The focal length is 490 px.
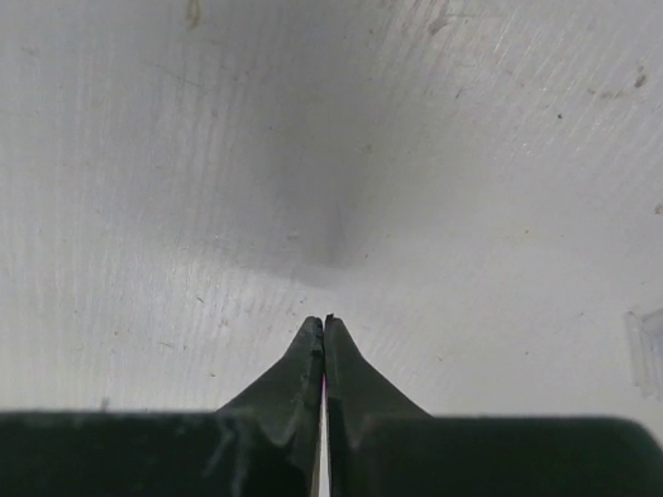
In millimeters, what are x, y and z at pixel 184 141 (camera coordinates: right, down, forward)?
(-40, -29, 135)

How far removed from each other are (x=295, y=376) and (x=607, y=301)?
0.419ft

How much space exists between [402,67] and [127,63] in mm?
69

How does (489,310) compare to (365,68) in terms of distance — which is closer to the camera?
(365,68)

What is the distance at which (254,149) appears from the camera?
0.450ft

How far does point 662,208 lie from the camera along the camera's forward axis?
0.151m

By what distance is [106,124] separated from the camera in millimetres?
132

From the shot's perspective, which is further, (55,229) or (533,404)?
(533,404)

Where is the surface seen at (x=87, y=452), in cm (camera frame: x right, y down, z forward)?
(-1.6, 1.4, 3.2)

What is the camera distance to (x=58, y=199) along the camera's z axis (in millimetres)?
143

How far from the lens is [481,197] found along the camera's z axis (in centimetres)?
14.7

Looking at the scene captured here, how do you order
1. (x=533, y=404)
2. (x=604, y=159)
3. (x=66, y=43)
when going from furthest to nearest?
(x=533, y=404) > (x=604, y=159) > (x=66, y=43)

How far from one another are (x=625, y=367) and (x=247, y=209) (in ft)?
0.513

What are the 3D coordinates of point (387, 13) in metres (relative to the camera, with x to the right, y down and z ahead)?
(0.013, -0.056, 0.120)

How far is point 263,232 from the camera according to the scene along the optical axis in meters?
0.151

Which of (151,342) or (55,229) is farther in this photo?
(151,342)

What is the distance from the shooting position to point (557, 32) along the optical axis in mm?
123

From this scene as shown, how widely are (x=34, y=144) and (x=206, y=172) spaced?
0.047 metres

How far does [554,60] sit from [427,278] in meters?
0.073

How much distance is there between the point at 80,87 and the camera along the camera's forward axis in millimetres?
127

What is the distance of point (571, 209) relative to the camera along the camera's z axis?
0.150 m

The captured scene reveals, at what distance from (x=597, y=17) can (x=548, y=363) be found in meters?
0.120

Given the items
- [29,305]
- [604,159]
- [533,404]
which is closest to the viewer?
[604,159]
